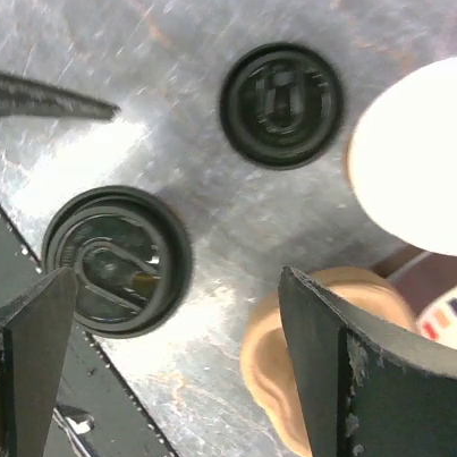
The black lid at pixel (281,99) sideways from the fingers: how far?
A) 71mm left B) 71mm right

B

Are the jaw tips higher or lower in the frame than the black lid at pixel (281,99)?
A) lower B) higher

A

